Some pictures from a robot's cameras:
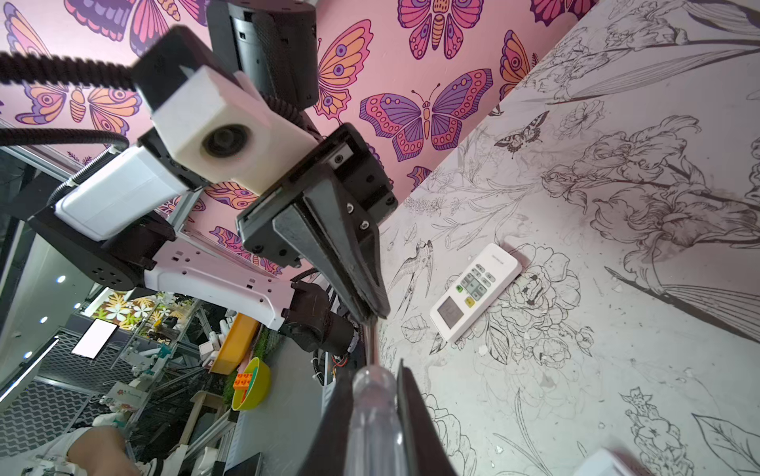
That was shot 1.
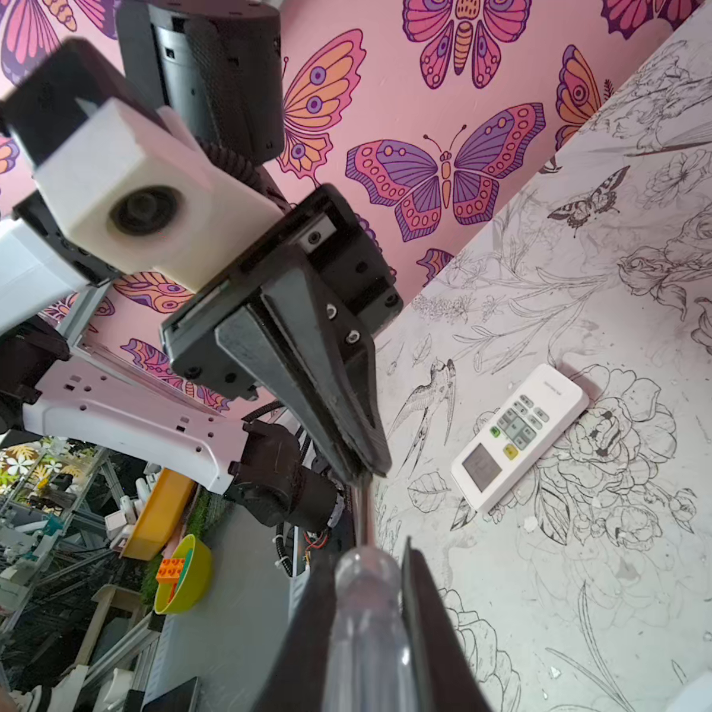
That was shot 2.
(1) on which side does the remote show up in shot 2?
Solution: Right.
